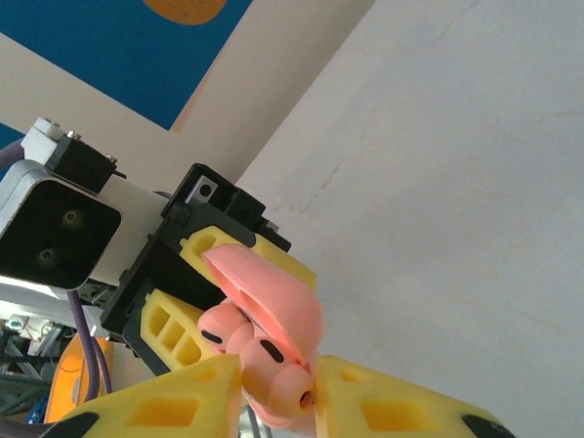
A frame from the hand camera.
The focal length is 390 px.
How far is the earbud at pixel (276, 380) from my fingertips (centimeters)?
0.3 cm.
